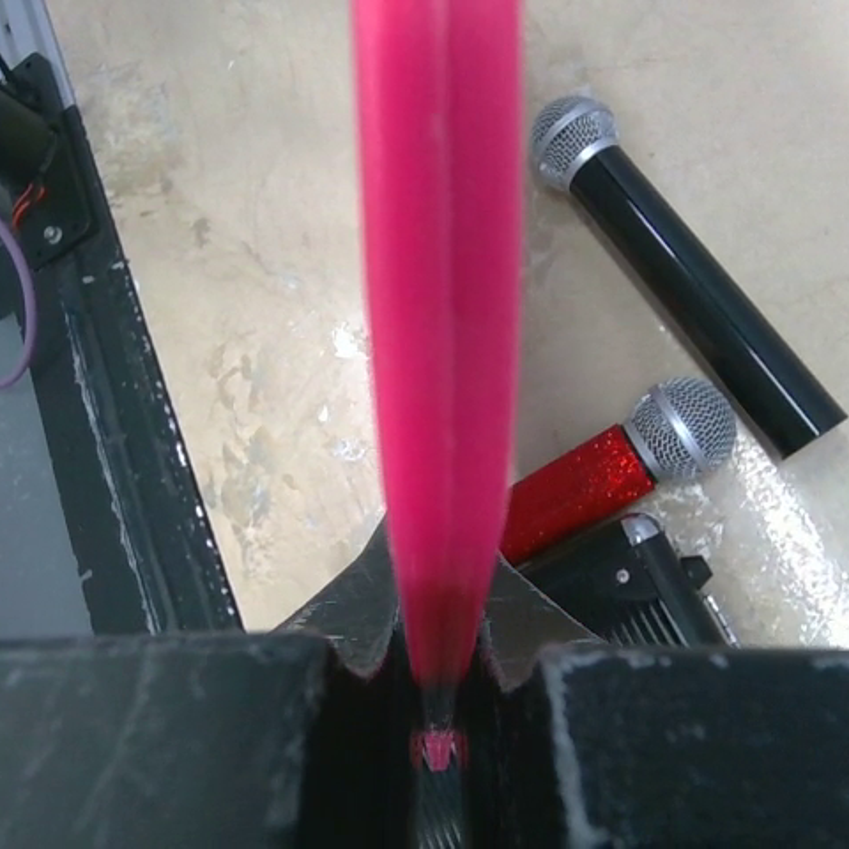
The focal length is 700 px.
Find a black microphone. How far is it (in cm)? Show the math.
Pixel: (581, 160)
Endpoints: (546, 107), (809, 443)
Apparent size = √((809 − 546)² + (443 − 107)²) = 427 px
Physical size ≈ 22.2 cm
Distance from the camera = focal length × physical size / apparent size = 700 × 22.2 / 427 = 36.4 cm
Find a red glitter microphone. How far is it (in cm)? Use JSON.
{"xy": [678, 434], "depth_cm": 32.4}
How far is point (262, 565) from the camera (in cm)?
45.1
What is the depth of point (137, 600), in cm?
47.4
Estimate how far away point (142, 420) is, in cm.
50.2
